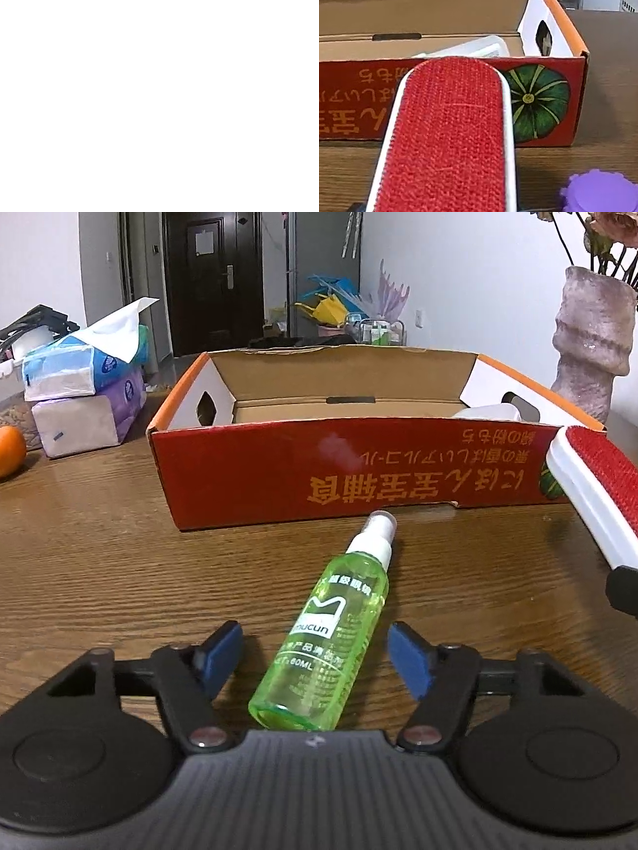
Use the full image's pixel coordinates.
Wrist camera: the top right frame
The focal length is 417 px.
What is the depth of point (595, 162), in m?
0.270
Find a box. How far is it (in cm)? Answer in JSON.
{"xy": [329, 114], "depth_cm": 28.0}
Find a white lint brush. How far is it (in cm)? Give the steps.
Position in the image: (446, 164)
Edges: (371, 193), (515, 190)
Apparent size = √((515 − 371)² + (193 − 190)²) = 144 px
Real size ≈ 4.7 cm
Distance from the camera = focal length × real size / apparent size = 417 × 4.7 / 144 = 13.6 cm
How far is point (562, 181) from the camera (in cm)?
25.5
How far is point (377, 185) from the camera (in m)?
0.134
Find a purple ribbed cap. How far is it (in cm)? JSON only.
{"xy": [605, 206], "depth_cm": 20.9}
